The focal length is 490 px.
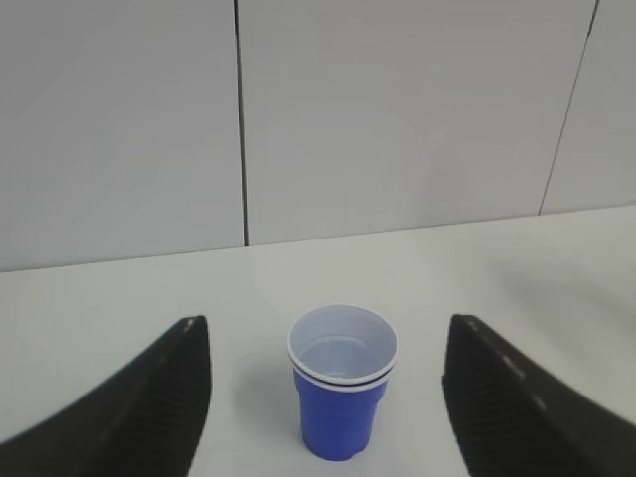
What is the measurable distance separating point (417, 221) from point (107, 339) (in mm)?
378

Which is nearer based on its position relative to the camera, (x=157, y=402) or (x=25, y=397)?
(x=157, y=402)

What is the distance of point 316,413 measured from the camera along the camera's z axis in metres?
0.312

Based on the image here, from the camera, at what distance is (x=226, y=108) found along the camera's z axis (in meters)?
0.484

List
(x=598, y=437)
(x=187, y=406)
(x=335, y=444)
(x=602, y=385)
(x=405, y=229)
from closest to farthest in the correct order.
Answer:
1. (x=598, y=437)
2. (x=187, y=406)
3. (x=335, y=444)
4. (x=602, y=385)
5. (x=405, y=229)

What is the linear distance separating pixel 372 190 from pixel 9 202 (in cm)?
37.5

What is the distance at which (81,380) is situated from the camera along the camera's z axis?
1.261 ft

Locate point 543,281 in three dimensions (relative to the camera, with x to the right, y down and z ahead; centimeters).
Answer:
(24.5, 6.4, 53.5)

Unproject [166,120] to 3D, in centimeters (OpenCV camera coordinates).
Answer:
(-14.7, -9.9, 47.5)

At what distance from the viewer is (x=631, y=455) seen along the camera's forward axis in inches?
2.61

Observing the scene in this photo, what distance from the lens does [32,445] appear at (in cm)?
6.9

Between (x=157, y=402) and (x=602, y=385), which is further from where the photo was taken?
(x=602, y=385)

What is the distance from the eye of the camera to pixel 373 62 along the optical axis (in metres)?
0.501

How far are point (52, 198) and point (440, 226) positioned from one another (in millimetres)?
445

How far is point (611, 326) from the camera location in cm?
47.6

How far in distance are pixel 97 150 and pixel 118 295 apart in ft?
0.464

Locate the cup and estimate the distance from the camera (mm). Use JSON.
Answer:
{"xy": [341, 394], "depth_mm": 291}

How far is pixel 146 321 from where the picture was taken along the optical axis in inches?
17.61
